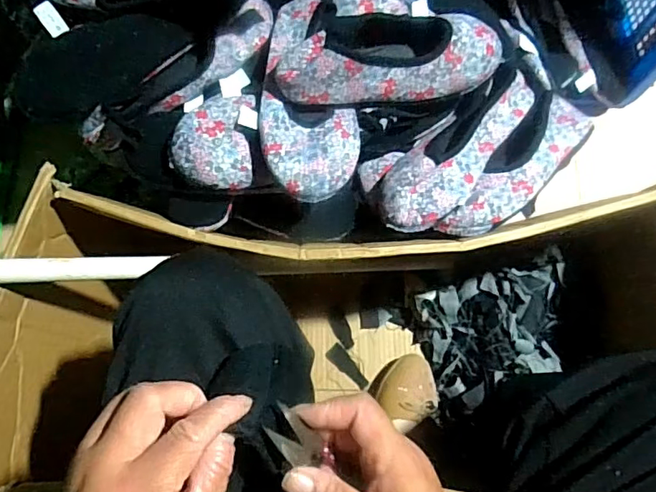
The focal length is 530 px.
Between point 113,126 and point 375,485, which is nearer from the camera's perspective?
point 375,485

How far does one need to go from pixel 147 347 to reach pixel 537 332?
1.874ft

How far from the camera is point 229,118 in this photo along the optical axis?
55.6 cm

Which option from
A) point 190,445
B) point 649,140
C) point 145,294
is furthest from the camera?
point 649,140

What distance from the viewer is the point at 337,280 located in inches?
32.43

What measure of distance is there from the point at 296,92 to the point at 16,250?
33.9cm

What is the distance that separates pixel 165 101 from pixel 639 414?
54.6 centimetres

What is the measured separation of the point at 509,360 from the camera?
0.749 m

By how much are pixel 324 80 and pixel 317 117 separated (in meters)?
0.043

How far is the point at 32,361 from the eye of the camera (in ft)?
1.972

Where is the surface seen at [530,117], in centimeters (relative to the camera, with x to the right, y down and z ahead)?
(25.5, -16.4, 67.2)

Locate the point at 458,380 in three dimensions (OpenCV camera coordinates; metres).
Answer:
(0.182, 0.187, 0.765)

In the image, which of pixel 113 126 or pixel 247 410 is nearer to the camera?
pixel 247 410

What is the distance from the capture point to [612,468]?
17.10 inches

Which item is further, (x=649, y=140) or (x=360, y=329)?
(x=649, y=140)

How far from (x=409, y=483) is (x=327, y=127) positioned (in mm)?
366

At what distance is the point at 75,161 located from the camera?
75.5cm

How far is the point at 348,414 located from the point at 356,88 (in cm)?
35.8

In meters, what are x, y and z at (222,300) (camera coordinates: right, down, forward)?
(-0.076, 0.039, 0.384)

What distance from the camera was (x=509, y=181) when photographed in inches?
24.24

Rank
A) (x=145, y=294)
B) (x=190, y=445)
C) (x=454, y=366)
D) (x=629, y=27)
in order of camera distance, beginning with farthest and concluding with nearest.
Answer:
(x=629, y=27) → (x=454, y=366) → (x=145, y=294) → (x=190, y=445)

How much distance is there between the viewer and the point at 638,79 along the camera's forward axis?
3.058 ft

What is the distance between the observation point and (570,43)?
0.901 metres
